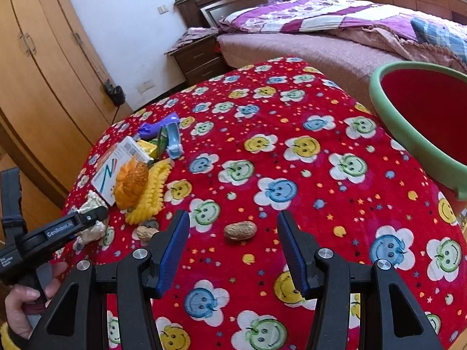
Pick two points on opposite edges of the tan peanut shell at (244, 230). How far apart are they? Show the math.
Physical size ≈ 2.7 cm
Opposite edges: (224, 234), (257, 228)
Size in pixels = √((257 - 224)² + (234 - 228)²) = 34 px
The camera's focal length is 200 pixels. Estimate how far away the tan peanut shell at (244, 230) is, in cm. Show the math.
Distance from the camera = focal length · physical size / size in pixels = 200 · 2.7 / 34 = 15.9 cm
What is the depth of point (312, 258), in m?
0.071
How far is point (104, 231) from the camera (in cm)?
21.2
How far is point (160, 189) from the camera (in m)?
0.209
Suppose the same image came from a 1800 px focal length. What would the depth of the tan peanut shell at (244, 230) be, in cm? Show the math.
Distance from the camera = focal length · physical size / size in pixels = 1800 · 2.7 / 34 = 142.9 cm
